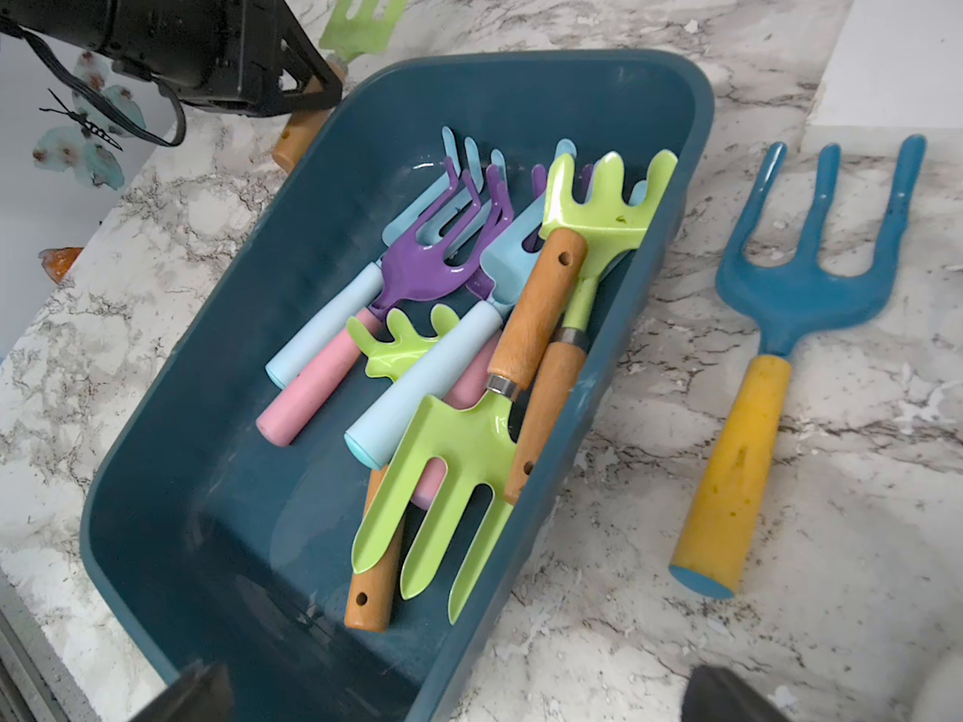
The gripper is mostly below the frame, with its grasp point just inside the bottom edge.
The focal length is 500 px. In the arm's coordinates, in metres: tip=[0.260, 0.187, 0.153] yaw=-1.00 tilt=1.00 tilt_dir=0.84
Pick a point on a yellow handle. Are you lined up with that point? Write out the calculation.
Yellow handle: pixel (714, 545)
Going straight down, the gripper lands at: (572, 704)
Error right in the image ≈ 0.064 m
Error up in the image ≈ 0.052 m
Image right, in the arm's axes = (cos(yaw), sin(yaw)) = (cos(-1.00), sin(-1.00)) = (0.540, -0.841)
Image up, in the arm's axes = (-sin(yaw), cos(yaw)) = (0.841, 0.540)
Move = error right × image right + error up × image up = 0.064 × (0.540, -0.841) + 0.052 × (0.841, 0.540) = (0.078, -0.026) m
New position = tip + move = (0.260, 0.187) + (0.078, -0.026) = (0.338, 0.161) m
Length of the move = √(0.078² + (-0.026)²) = 0.082 m
Lined up (within 0.02 m)? 0.082 ≥ 0.02, so no
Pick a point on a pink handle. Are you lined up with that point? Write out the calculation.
Pink handle: pixel (297, 403)
Going straight down, the gripper lands at: (572, 704)
Error right in the image ≈ -0.146 m
Error up in the image ≈ 0.151 m
Image right, in the arm's axes = (cos(yaw), sin(yaw)) = (cos(-1.00), sin(-1.00)) = (0.540, -0.841)
Image up, in the arm's axes = (-sin(yaw), cos(yaw)) = (0.841, 0.540)
Move = error right × image right + error up × image up = -0.146 × (0.540, -0.841) + 0.151 × (0.841, 0.540) = (0.048, 0.204) m
New position = tip + move = (0.260, 0.187) + (0.048, 0.204) = (0.308, 0.391) m
Length of the move = √(0.048² + 0.204²) = 0.210 m
Lined up (within 0.02 m)? 0.210 ≥ 0.02, so no
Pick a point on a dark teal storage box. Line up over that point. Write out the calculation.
Dark teal storage box: pixel (217, 521)
Going straight down, the gripper lands at: (572, 704)
Error right in the image ≈ -0.221 m
Error up in the image ≈ 0.097 m
Image right, in the arm's axes = (cos(yaw), sin(yaw)) = (cos(-1.00), sin(-1.00)) = (0.540, -0.841)
Image up, in the arm's axes = (-sin(yaw), cos(yaw)) = (0.841, 0.540)
Move = error right × image right + error up × image up = -0.221 × (0.540, -0.841) + 0.097 × (0.841, 0.540) = (-0.038, 0.238) m
New position = tip + move = (0.260, 0.187) + (-0.038, 0.238) = (0.222, 0.425) m
Length of the move = √((-0.038)² + 0.238²) = 0.241 m
Lined up already (within 0.02 m)? 0.241 ≥ 0.02, so no
